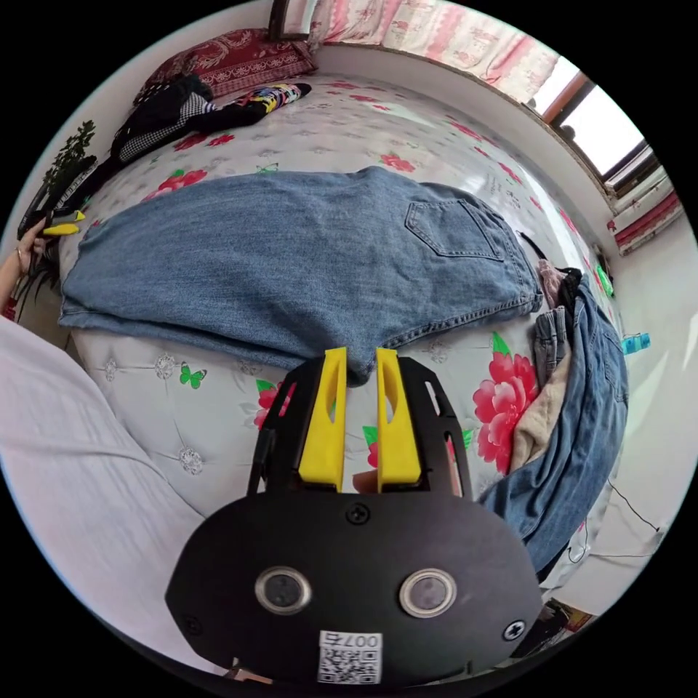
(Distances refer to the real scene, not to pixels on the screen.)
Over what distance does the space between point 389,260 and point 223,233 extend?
24.4 centimetres

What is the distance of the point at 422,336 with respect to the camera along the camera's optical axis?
0.865 feet

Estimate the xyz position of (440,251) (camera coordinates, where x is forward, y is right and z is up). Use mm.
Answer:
(272, 138, 161)

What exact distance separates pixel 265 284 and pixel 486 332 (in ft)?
1.16

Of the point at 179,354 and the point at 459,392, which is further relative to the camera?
the point at 459,392

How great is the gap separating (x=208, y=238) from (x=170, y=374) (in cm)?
20.0

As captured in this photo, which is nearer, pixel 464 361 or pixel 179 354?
pixel 179 354

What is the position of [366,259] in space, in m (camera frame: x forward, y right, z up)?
(0.256, 0.021, 0.131)

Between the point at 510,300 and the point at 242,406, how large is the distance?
42.6 centimetres

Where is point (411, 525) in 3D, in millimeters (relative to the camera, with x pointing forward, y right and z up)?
(41, 16, -44)

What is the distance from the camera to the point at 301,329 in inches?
9.12

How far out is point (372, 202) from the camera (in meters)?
0.28

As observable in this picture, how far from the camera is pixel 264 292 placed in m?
0.23

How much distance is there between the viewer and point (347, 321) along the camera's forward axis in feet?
0.79

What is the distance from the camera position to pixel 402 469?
61mm

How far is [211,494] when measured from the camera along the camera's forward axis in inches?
7.45

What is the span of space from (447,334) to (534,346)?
24.2 cm

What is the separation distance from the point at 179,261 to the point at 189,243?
0.108 ft

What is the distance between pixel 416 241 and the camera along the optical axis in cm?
27.2

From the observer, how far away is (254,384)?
230mm
